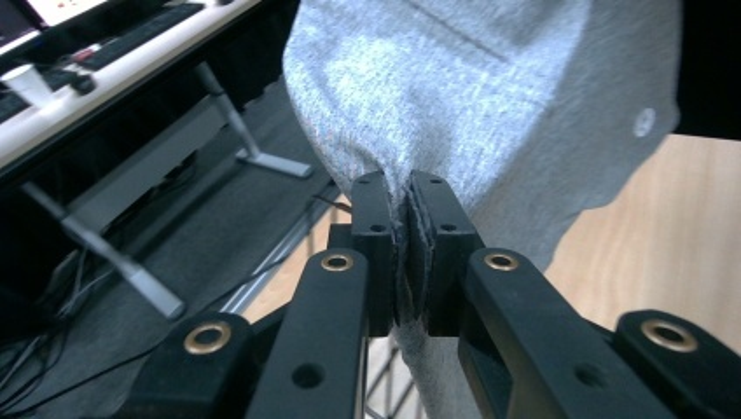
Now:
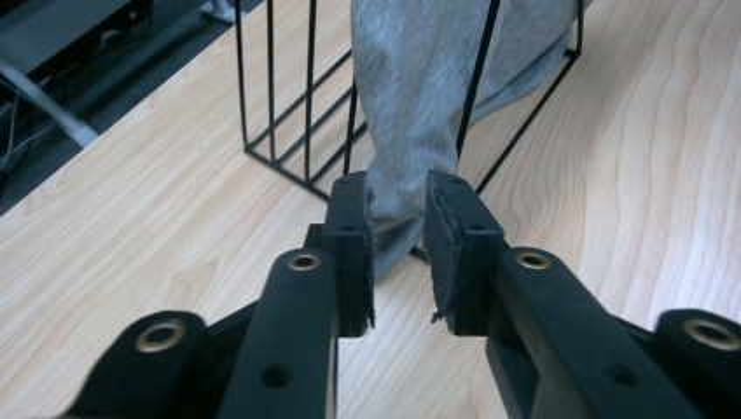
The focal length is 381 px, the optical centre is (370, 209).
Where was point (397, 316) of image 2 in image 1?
out of view
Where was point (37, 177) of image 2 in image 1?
[98, 319]
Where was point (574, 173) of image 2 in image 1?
hidden
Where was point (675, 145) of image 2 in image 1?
hidden
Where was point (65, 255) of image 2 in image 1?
out of view
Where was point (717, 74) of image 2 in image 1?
[625, 305]
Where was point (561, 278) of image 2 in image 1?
on the gripper
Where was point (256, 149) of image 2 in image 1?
hidden
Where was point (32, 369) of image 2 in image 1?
out of view
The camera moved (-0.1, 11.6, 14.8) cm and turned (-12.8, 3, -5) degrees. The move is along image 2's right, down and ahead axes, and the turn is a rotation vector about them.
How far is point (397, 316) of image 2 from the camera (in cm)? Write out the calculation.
Match in image 1: out of view, so can't triangulate
Depth by eye ≈ 19.6 cm
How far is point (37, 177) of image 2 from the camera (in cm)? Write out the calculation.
Match in image 1: (98, 319)
Lens distortion: small
Without the rotation = (98, 319) rotated by (12.8, -3, 5) degrees = (71, 209)
Parallax in x = 71 − 37 = 34 px
Pixels from centre = 71 − 370 = -299 px
Depth = (focal length × move right − pixels from centre × move ahead) ÷ parallax = (381 × (-0.1) − (-299) × 14.8) ÷ 34 = (-38.1 − (-4425.2)) ÷ 34 = 4387.1 ÷ 34 = 129.0 cm
